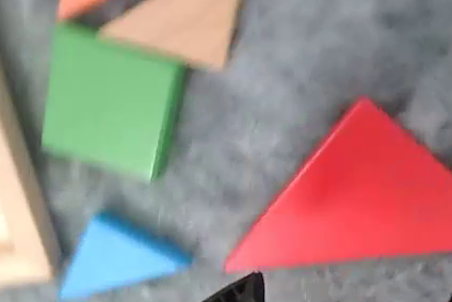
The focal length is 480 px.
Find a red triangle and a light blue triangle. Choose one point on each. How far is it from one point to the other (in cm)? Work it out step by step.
Red triangle: pixel (371, 195), depth ~ 14.8 cm
Light blue triangle: pixel (117, 254), depth ~ 15.7 cm
Difference in the image plane ~ 8.3 cm
Depth difference = 15.7 - 14.8 = 0.9 cm
Straight-line distance = sqrt(difference in the image plane**2 + depth difference**2) = sqrt(8.3**2 + 0.9**2) = 8.3 cm
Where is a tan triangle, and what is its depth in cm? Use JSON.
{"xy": [186, 21], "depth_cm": 13.3}
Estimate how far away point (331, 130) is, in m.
0.146
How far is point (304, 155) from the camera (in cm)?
15.1
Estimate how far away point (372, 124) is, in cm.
13.9
